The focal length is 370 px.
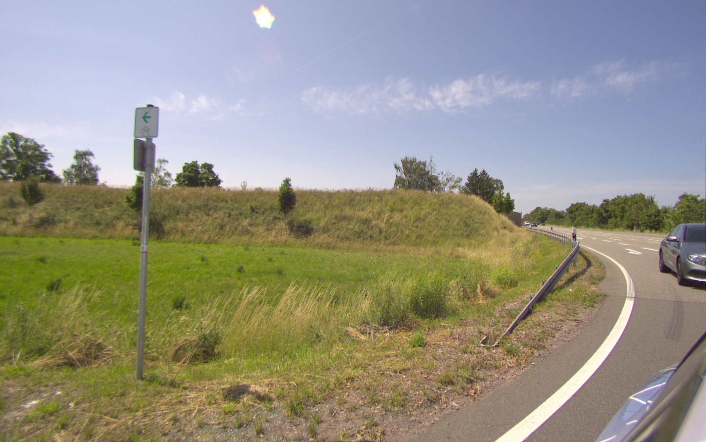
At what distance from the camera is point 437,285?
17.5 metres

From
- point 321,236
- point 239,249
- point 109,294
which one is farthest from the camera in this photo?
point 321,236

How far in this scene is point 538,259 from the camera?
53.4 feet

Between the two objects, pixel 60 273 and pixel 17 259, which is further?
pixel 17 259

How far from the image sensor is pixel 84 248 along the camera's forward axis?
28.7m

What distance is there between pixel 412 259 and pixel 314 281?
15168mm

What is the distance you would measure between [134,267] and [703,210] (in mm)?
76911

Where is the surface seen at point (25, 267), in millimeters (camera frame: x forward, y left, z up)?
(18493, 16363, -2481)

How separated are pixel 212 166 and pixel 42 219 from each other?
28.0 metres

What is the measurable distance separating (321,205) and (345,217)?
11.6ft

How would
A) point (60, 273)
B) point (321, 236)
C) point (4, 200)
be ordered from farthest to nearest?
1. point (4, 200)
2. point (321, 236)
3. point (60, 273)

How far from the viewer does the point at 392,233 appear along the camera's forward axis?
40091mm

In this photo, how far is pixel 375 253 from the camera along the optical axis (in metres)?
36.2

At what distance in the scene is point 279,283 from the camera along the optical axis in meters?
16.8

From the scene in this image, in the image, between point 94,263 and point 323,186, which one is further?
point 323,186

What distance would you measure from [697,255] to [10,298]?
1947 centimetres

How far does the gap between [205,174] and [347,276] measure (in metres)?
49.4

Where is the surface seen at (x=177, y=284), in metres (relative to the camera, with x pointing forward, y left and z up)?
(16.10, 7.54, -2.87)

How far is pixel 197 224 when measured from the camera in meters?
40.1

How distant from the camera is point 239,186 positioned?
4733cm

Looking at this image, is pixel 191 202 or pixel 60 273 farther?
pixel 191 202

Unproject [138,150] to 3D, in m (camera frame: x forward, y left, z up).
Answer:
(3.59, 2.06, 0.63)

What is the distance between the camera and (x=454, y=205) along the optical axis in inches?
1909
